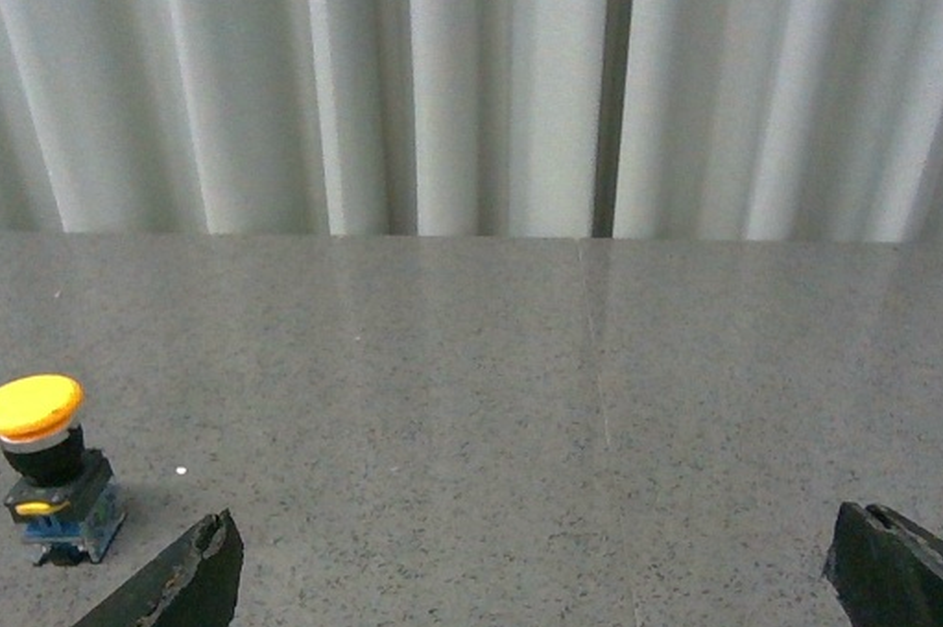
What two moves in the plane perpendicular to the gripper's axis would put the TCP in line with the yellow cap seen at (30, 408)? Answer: left by 0.172 m; down by 0.085 m
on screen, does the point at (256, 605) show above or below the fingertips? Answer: below
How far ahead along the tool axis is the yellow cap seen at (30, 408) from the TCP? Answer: approximately 0.159 m
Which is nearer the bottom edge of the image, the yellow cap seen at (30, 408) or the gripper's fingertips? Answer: the gripper's fingertips
